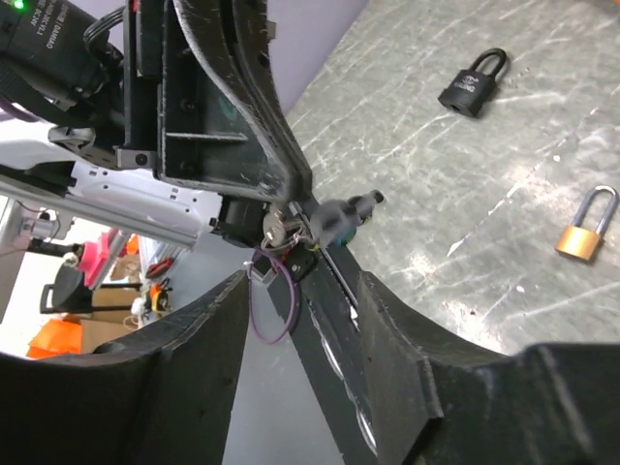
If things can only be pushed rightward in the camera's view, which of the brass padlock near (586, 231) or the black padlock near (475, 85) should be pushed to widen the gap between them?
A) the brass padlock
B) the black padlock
A)

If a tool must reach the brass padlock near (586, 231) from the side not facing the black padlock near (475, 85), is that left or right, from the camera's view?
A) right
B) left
A)

